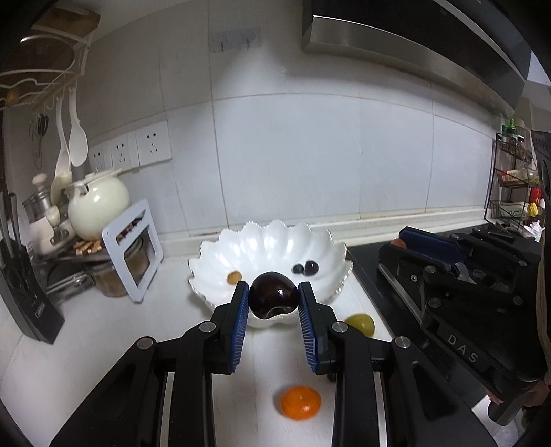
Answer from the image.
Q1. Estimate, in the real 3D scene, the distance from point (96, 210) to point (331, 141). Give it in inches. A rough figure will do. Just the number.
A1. 20

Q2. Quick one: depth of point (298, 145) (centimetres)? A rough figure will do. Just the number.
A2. 43

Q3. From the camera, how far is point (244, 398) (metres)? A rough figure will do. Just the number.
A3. 0.20

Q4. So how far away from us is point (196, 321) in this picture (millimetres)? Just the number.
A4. 318

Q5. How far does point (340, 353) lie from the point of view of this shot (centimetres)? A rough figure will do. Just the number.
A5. 7

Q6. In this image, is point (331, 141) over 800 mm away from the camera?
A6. No

